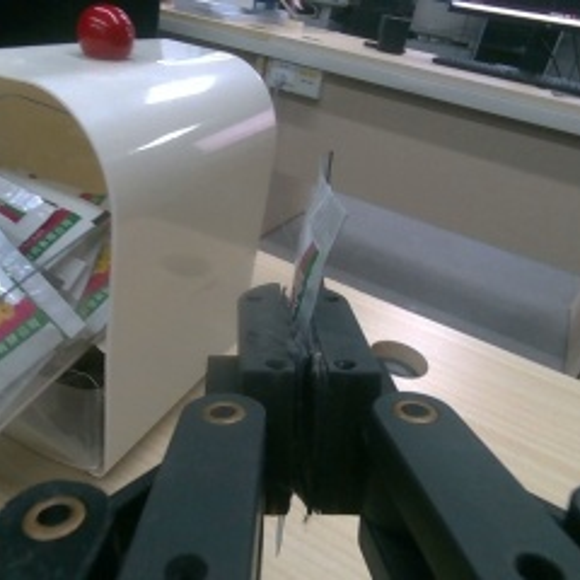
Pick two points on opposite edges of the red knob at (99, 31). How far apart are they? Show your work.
Physical span ≈ 2.5 cm
Endpoints: (78, 31), (134, 31)
Apparent span = 134 − 78 = 56 px
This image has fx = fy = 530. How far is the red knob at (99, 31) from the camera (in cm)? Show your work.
Distance from the camera = focal length × physical span / apparent span = 530 × 2.5 / 56 = 23.7 cm
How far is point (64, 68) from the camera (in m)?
0.216
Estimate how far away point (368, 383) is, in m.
0.077
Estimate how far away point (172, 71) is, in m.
0.252
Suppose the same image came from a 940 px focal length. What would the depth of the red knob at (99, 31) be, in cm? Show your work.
Distance from the camera = focal length × physical span / apparent span = 940 × 2.5 / 56 = 42.0 cm
